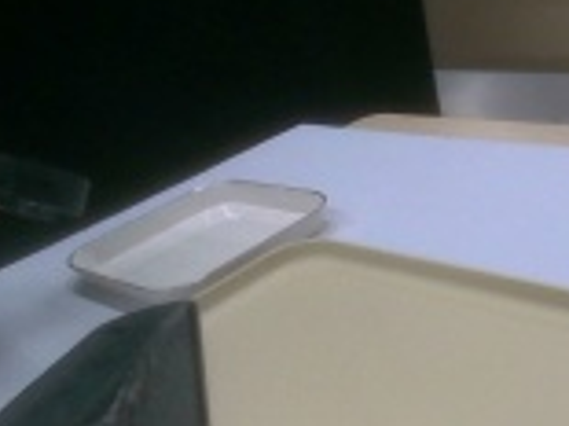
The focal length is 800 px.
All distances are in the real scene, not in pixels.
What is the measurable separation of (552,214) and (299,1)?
1.948ft

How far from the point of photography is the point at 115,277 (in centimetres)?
59.4

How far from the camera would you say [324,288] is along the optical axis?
48.6cm

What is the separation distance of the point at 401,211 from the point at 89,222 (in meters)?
0.32

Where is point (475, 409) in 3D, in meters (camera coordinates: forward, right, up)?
(0.339, 0.084, -0.087)

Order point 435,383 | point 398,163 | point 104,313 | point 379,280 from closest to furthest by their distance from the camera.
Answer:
point 435,383 < point 379,280 < point 104,313 < point 398,163

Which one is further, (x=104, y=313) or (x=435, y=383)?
(x=104, y=313)

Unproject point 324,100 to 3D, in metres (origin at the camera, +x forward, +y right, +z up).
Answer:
(1.057, 0.056, 0.143)

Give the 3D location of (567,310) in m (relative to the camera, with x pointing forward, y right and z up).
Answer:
(0.387, 0.143, -0.049)

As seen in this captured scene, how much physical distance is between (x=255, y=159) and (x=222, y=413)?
15.04 inches

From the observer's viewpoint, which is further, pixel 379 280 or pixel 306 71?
pixel 306 71

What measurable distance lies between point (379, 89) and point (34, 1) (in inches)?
19.55

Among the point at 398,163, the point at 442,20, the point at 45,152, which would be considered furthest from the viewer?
the point at 442,20

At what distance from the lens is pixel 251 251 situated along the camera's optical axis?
53.1cm

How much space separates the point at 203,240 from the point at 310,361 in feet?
0.71

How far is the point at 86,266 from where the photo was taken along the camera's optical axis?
618 mm

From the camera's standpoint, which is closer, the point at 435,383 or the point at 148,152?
the point at 435,383

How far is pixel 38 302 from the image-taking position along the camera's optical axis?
582 mm

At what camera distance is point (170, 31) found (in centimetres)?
89.2

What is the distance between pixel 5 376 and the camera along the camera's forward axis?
498 millimetres

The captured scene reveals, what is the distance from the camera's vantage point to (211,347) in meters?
0.46

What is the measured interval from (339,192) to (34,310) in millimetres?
229

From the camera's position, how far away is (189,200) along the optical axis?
0.67 m
